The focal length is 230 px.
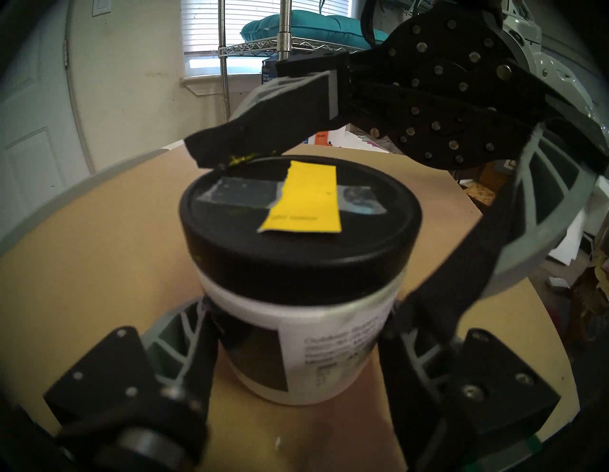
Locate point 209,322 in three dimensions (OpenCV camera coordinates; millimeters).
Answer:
(-36, 34, 85)

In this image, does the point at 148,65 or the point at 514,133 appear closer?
the point at 514,133

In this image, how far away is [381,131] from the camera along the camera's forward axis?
0.422 feet

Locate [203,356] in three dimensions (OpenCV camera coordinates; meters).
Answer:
(-0.035, 0.042, 0.075)

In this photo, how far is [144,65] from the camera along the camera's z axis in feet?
2.147

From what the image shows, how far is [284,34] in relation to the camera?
44.8cm

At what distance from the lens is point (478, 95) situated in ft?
0.286

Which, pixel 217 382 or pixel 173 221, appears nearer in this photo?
pixel 217 382

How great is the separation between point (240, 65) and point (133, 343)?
41.94 inches

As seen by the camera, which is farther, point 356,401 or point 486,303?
point 486,303

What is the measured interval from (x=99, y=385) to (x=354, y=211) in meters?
0.083

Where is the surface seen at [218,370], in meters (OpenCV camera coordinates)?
(-0.040, 0.063, 0.101)

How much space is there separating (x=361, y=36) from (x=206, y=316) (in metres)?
0.869

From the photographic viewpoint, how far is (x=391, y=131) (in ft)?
0.410

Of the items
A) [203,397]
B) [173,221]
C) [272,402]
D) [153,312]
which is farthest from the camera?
[173,221]

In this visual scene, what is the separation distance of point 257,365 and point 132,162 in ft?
1.144

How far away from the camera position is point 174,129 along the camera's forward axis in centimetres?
83.2

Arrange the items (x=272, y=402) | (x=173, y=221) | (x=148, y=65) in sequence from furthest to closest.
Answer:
1. (x=148, y=65)
2. (x=173, y=221)
3. (x=272, y=402)

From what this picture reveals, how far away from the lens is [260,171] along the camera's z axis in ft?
0.288

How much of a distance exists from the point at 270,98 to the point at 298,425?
0.135m

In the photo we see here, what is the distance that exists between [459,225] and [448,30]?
0.605 ft

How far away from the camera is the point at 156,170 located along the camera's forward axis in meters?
0.289

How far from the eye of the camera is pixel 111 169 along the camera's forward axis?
0.873 feet
